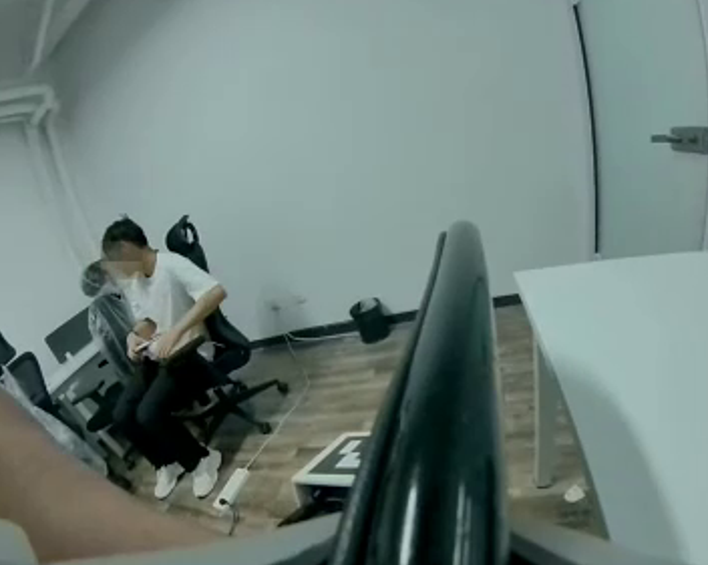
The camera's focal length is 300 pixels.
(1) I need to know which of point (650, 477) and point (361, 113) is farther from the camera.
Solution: Point (361, 113).
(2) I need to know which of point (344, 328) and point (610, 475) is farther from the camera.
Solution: Point (344, 328).
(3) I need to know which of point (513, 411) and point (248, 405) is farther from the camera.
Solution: Point (248, 405).
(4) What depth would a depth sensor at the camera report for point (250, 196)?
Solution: 2.18 metres.
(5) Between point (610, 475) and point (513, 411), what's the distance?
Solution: 1.09 metres.
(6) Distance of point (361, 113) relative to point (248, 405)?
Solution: 1.91 metres.
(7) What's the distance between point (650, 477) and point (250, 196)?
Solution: 2.39 metres.
